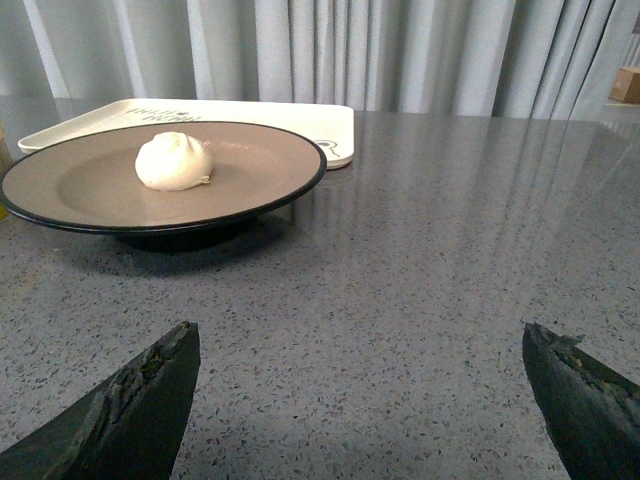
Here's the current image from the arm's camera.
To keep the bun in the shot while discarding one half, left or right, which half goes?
right
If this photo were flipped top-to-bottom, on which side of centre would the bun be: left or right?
left
